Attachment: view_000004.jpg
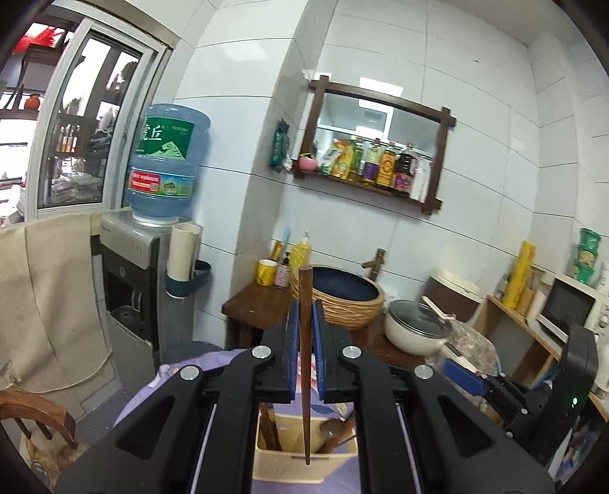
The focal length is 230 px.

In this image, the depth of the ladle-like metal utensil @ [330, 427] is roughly 26.0 cm.
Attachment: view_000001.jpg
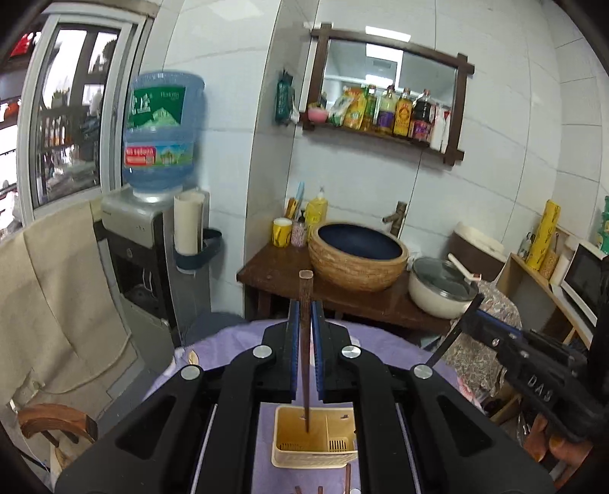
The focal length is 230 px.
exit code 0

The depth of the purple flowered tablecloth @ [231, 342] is 51.0 cm.
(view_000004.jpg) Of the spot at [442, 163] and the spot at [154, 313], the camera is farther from the spot at [442, 163].
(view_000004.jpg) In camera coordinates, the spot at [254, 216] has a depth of 92.3 cm.
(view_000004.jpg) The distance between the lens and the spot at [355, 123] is 105.9 cm.
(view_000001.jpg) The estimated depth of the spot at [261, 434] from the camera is 32.3 cm.
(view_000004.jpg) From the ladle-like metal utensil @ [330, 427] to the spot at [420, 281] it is 103.7 cm.
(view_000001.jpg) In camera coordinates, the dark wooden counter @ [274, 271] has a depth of 85.5 cm.
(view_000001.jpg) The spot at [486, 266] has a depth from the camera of 76.8 cm.
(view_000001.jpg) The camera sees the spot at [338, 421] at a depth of 27.8 cm.
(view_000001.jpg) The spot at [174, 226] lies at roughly 63.2 cm from the camera.
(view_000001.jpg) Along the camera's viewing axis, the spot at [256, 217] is 87.2 cm out.
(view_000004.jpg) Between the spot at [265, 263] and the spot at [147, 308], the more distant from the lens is the spot at [265, 263].
